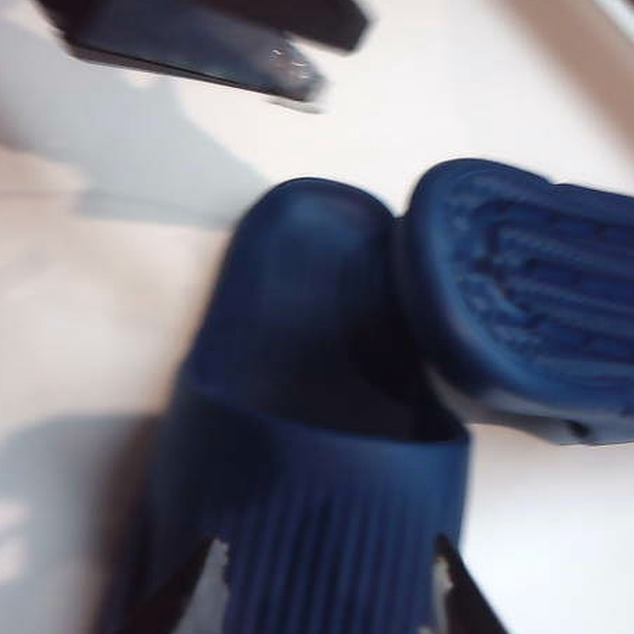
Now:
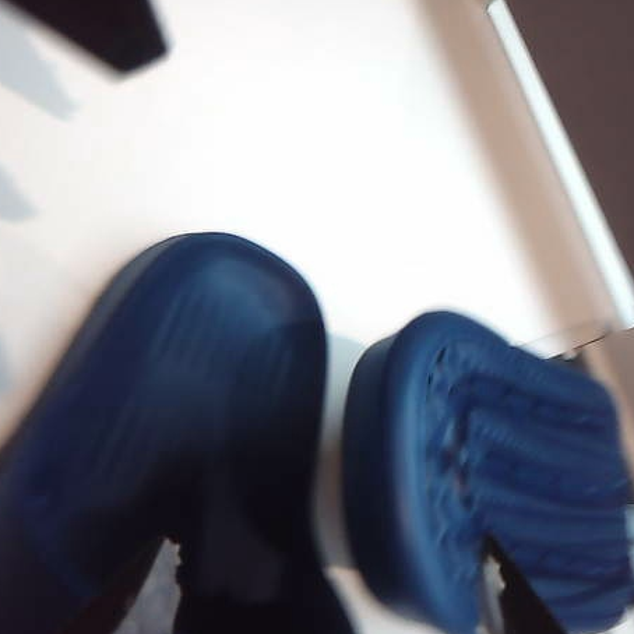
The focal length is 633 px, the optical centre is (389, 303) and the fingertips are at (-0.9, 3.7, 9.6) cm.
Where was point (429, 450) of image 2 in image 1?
[455, 256]
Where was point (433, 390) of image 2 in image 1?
[452, 213]
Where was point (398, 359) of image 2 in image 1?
[420, 202]
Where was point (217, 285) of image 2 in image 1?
[304, 221]
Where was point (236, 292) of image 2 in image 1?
[322, 222]
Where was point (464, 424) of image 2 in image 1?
[493, 238]
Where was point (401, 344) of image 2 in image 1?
[421, 188]
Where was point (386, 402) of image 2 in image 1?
[413, 231]
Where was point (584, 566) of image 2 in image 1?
out of view
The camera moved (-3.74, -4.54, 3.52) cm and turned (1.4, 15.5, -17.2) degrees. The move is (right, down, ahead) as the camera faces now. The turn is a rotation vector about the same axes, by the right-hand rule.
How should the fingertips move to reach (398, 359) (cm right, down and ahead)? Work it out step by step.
In image 1: (420, 202)
Lens distortion: small
Corrected for the turn = (420, 202) rotated by (-1.4, -15.5, 17.2) degrees = (276, 204)
Disparity in y = 204 - 359 = -155 px
Pixels from centre = 204 - 303 = -99 px
Depth = (focal length * move down - pixels from centre * move ahead) / disparity = (633 * (-4.54) - (-99) * 3.52) / (-155) = (-2873.82 - (-348.48)) / (-155) = -2525.34 / (-155) = 16.3 cm
Right of the camera = (x - centre x) * depth / focal length = (398 - 389) * 16.3 / 633 = 0.2 cm
Down from the camera = (y - centre y) * depth / focal length = (359 - 303) * 16.3 / 633 = 1.4 cm
From the fingertips = (right, down, depth) - fingertips = (0.2, 1.4, 16.3) - (-0.9, 3.7, 9.6) = (1.1, -2.3, 6.7) cm
Is that point where the fingertips would close? no
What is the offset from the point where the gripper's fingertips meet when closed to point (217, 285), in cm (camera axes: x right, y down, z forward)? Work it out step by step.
In image 1: (304, 221)
Lens distortion: small
Corrected for the turn = (304, 221) rotated by (-1.4, -15.5, 17.2) degrees = (151, 182)
Disparity in y = 182 - 285 = -103 px
Pixels from centre = 182 - 303 = -121 px
Depth = (focal length * move down - pixels from centre * move ahead) / disparity = (633 * (-4.54) - (-121) * 3.52) / (-103) = (-2873.82 - (-425.92)) / (-103) = -2447.9 / (-103) = 23.8 cm
Right of the camera = (x - centre x) * depth / focal length = (217 - 389) * 23.8 / 633 = -6.5 cm
Down from the camera = (y - centre y) * depth / focal length = (285 - 303) * 23.8 / 633 = -0.7 cm
From the fingertips = (right, down, depth) - fingertips = (-6.5, -0.7, 23.8) - (-0.9, 3.7, 9.6) = (-5.6, -4.4, 14.2) cm
Is that point where the fingertips would close? no
